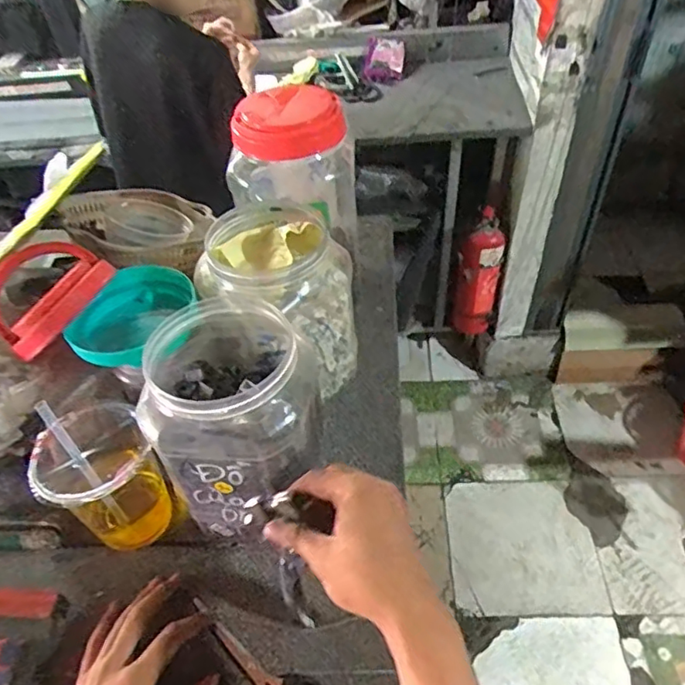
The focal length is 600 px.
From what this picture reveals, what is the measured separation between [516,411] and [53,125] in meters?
1.611

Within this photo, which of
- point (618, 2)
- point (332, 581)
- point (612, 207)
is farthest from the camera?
point (612, 207)

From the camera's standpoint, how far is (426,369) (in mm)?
2197

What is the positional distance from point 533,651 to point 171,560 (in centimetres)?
123.4

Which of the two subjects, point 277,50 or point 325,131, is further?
point 277,50

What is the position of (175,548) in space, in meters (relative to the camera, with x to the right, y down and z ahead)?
(-0.178, 0.219, 0.631)

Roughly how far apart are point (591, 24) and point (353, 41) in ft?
2.410

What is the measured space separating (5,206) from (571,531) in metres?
1.684

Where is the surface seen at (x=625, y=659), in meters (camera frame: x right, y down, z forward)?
(0.709, 0.792, 1.489)

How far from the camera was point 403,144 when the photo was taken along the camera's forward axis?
1692mm

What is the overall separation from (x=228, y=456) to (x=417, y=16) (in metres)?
1.669

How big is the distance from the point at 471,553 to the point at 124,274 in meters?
1.391

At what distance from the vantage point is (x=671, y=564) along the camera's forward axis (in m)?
1.636

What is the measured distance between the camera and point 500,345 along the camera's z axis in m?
2.037

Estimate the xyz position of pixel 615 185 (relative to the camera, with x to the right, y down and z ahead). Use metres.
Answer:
(1.192, -0.686, 2.596)

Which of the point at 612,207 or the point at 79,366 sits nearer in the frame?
the point at 79,366

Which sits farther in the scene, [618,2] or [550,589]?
[550,589]

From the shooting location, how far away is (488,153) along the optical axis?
1.659 m

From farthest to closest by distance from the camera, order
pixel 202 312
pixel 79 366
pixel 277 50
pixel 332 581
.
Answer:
pixel 277 50 > pixel 79 366 > pixel 202 312 > pixel 332 581

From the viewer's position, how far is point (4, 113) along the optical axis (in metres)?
1.210

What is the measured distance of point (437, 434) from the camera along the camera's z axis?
6.563 ft

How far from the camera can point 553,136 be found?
1.483 meters

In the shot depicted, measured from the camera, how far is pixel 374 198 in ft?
6.249
